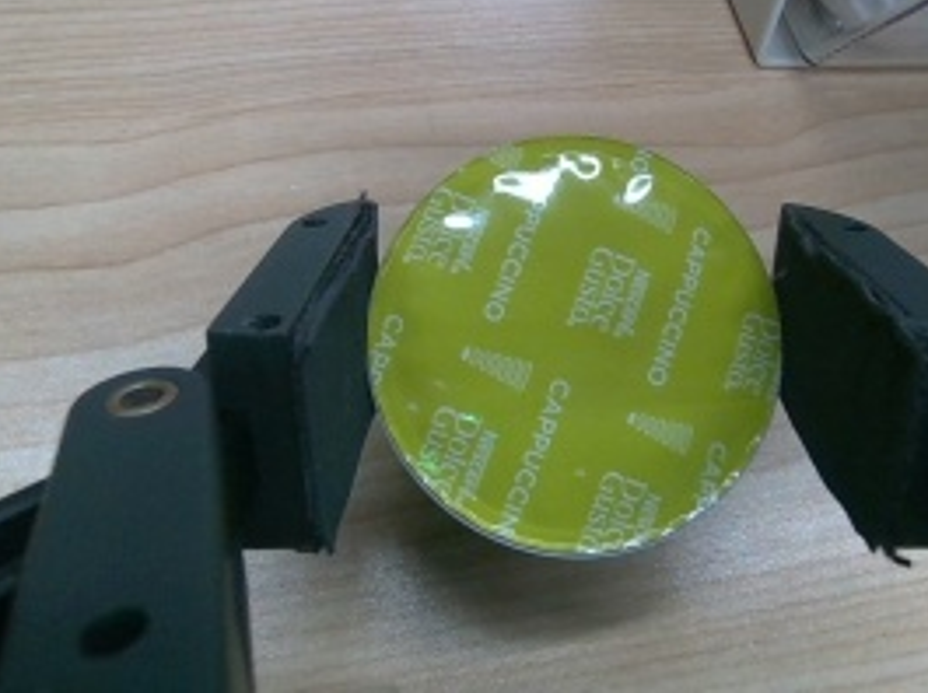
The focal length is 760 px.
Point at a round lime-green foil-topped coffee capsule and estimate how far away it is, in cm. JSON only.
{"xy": [576, 330], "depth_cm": 8.6}
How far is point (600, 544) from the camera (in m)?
0.083
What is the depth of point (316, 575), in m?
0.111
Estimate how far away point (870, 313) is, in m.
0.077
